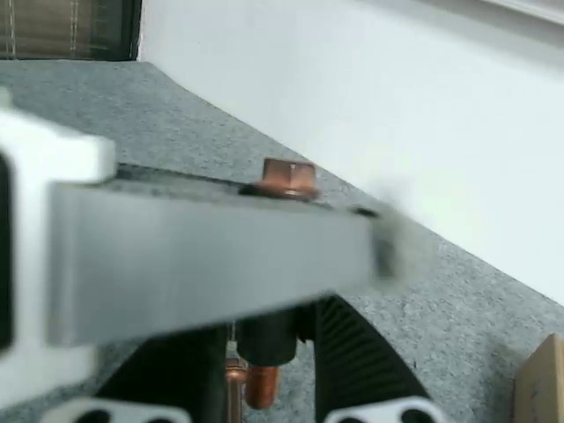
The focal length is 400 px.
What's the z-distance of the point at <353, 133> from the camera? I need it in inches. It's 20.1 inches away.
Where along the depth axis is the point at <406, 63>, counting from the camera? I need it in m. Maybe 0.449 metres.
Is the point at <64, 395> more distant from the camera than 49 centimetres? nope
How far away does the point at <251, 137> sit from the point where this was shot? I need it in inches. 22.9 inches from the camera.
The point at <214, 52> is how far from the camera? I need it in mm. Depth: 610 millimetres.
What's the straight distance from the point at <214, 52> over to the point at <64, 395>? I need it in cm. They're about 52.6 centimetres apart.
